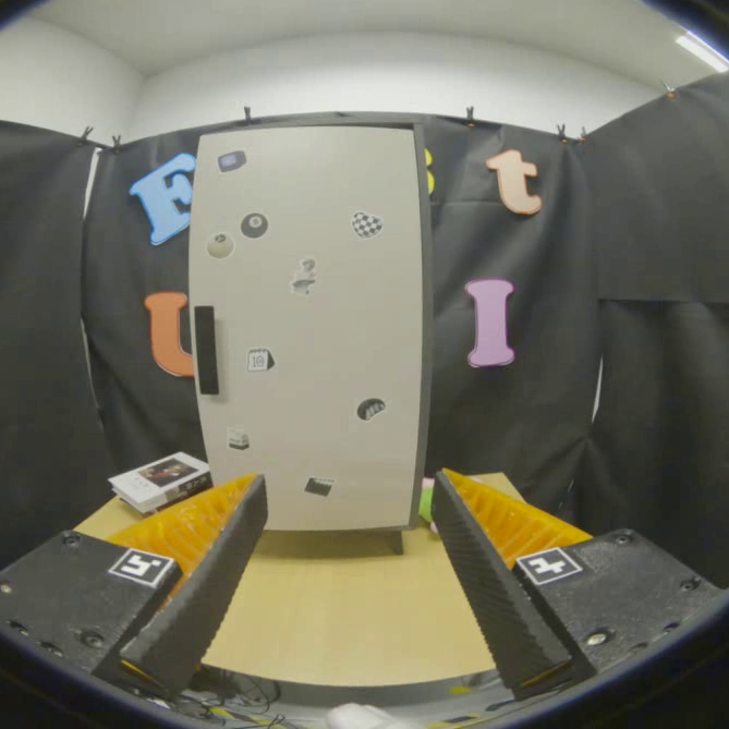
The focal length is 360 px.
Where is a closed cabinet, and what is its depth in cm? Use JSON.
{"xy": [310, 325], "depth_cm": 55.0}
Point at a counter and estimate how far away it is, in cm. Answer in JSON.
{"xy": [331, 609], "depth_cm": 47.5}
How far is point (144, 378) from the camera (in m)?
1.066
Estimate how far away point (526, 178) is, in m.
0.981
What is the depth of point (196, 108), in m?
1.044
